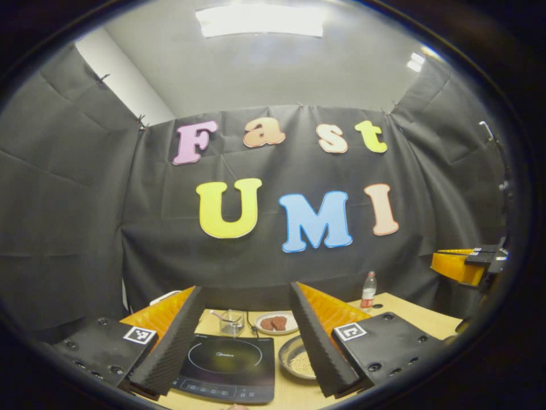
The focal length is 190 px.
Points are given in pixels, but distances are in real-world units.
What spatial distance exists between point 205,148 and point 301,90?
2101mm

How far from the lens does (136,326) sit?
0.190 feet

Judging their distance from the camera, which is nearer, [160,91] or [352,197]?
[352,197]

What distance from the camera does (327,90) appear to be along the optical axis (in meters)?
2.133

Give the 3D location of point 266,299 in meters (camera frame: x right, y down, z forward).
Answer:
(-0.013, 0.553, 0.832)

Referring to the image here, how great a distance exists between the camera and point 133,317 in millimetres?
66

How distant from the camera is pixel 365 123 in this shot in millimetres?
1154

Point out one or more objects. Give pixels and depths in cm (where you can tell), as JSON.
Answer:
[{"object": "bottle", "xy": [368, 289], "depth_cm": 68.2}, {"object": "black induction cooktop", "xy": [224, 367]}, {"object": "pot", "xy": [298, 357]}, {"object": "plate", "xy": [276, 322], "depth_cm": 66.0}, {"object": "clear cup", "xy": [231, 322]}, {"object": "pale wooden worktop", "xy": [412, 310]}]

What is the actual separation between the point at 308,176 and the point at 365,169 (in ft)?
1.365

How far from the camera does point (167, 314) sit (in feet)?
0.277

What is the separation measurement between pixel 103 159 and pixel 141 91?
1834mm

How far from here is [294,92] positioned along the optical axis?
2.232 meters

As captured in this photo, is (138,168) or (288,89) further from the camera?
(288,89)

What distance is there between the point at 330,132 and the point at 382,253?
0.920 meters

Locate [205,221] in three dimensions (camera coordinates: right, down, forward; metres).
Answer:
(-0.349, 0.097, 0.898)

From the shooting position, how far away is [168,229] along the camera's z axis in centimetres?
87.0

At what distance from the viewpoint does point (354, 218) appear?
0.960m

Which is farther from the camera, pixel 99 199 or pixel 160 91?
pixel 160 91
